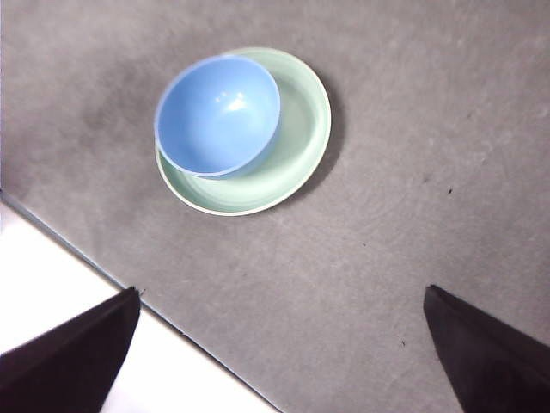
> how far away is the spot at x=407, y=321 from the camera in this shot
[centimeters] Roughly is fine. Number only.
35
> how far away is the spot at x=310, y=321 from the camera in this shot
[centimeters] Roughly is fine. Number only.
36
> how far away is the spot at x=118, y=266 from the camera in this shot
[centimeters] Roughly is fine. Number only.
43
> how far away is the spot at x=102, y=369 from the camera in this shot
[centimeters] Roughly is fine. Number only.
10
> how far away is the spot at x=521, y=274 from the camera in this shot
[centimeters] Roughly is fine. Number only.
34
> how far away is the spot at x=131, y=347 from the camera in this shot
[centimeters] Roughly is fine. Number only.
40
